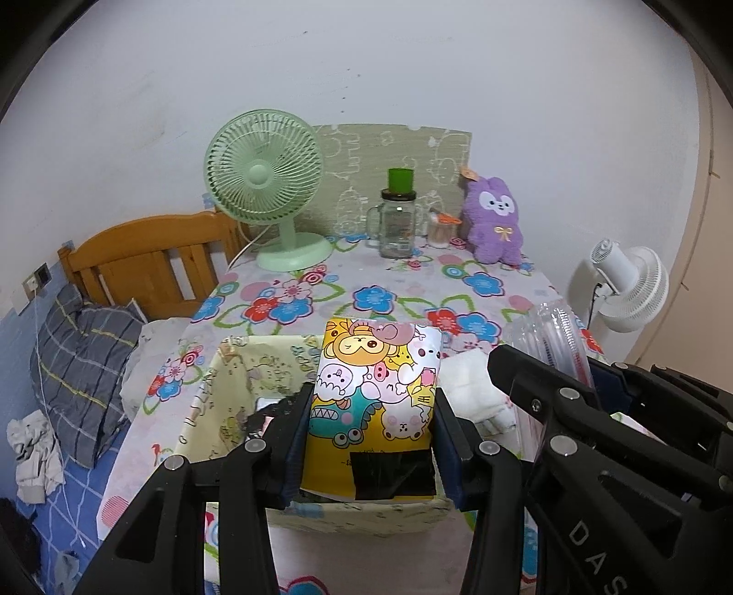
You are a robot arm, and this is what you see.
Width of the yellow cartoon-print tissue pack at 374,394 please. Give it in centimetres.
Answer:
Approx. 4.5 cm.
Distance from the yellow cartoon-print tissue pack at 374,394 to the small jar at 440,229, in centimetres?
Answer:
Approx. 57.7 cm.
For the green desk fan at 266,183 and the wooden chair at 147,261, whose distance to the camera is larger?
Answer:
The wooden chair.
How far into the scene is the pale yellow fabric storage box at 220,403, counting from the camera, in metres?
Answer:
Approx. 0.218 m.
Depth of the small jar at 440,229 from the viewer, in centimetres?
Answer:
Approx. 60.5 cm.
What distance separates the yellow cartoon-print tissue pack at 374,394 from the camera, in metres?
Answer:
Approx. 0.102 m.
